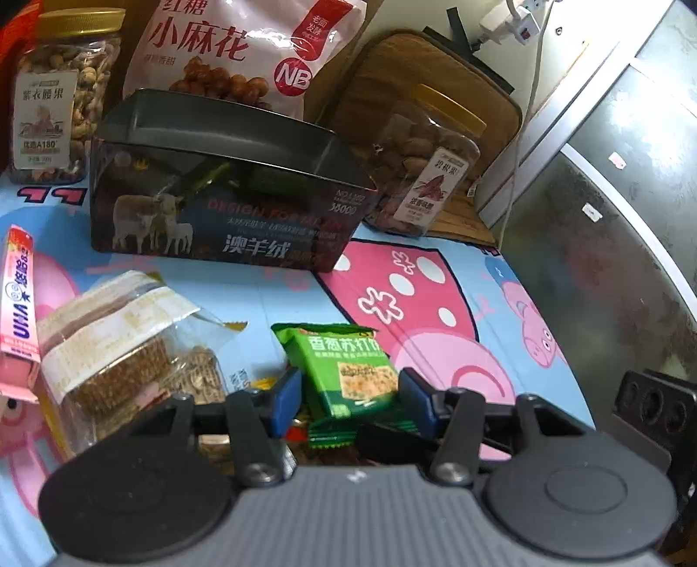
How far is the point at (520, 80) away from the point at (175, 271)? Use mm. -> 603 mm
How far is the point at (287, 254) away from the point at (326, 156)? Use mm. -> 129 mm
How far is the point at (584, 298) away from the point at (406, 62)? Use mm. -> 490 mm
